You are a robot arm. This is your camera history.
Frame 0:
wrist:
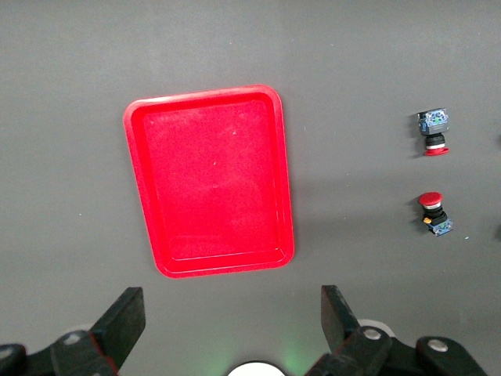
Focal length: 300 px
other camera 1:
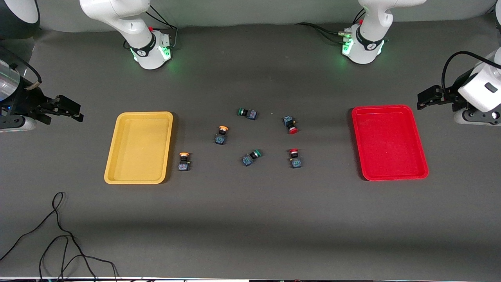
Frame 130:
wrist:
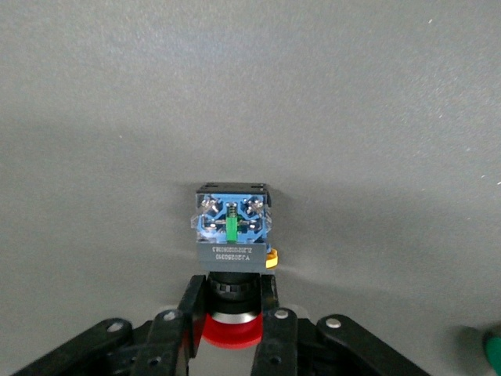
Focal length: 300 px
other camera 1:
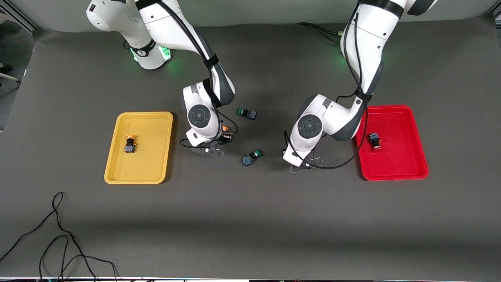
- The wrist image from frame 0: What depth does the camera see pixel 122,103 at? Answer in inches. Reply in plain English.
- Roughly 20.6 inches from the viewpoint.
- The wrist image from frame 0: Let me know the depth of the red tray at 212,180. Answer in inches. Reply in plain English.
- Depth: 22.0 inches.
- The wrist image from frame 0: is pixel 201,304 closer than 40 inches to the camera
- Yes.
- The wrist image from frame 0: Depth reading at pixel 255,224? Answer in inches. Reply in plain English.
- Roughly 23.0 inches from the viewpoint.
